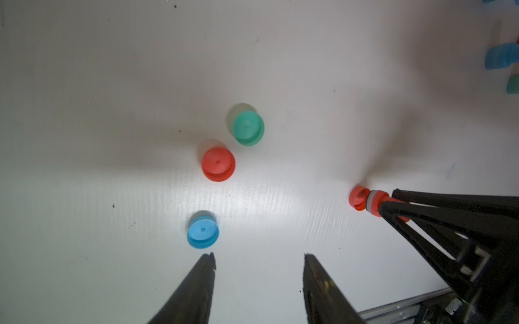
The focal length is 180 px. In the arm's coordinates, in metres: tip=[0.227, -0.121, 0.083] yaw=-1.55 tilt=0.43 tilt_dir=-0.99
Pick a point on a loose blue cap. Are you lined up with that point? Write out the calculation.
Loose blue cap: pixel (202, 230)
Spot straight below the gripper: (228, 201)
Error right in the picture ≈ -0.023 m
Error up in the picture ≈ -0.020 m
Picture right, in the arm's axes = (cos(yaw), sin(yaw)) = (cos(-1.55), sin(-1.55)) = (0.021, -1.000)
Picture up, in the arm's axes = (-sin(yaw), cos(yaw)) = (1.000, 0.021)
Move = error right × picture right + error up × picture up = -0.023 × (0.021, -1.000) + (-0.020) × (1.000, 0.021) = (-0.020, 0.023) m
Target = tip + move = (0.227, -0.121) + (-0.020, 0.023) = (0.207, -0.098) m
Length of the move = √((-0.020)² + 0.023²) = 0.030 m
Lined up (within 0.02 m)? 0.030 ≥ 0.02, so no
